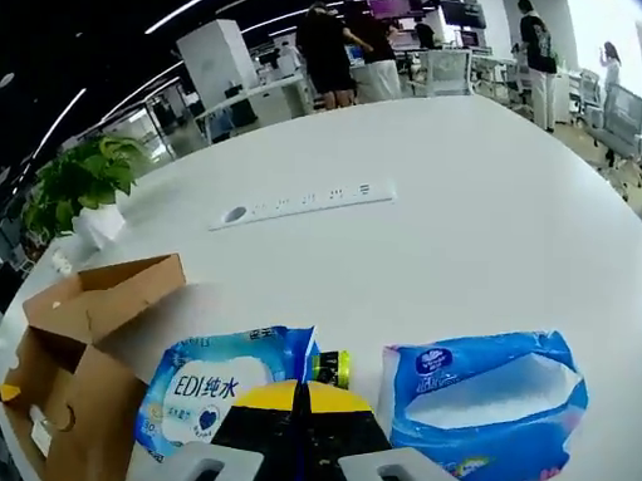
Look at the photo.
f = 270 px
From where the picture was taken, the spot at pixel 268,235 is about 37 centimeters away.
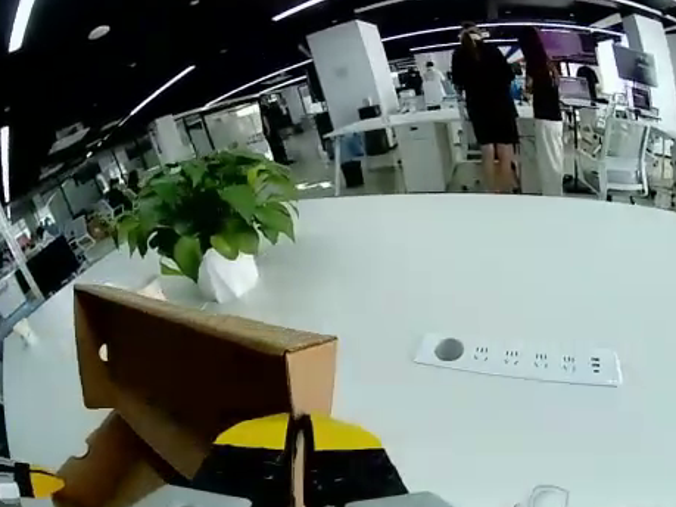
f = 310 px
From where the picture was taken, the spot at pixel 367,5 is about 399 centimeters away.
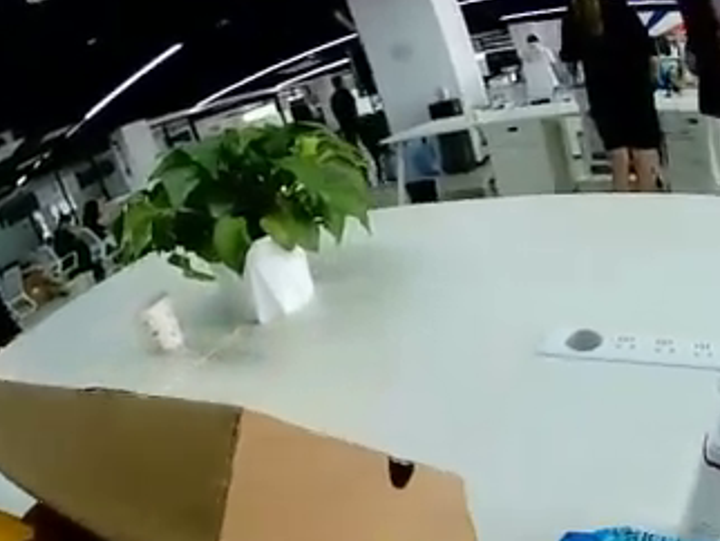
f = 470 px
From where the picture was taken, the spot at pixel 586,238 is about 70 centimeters away.
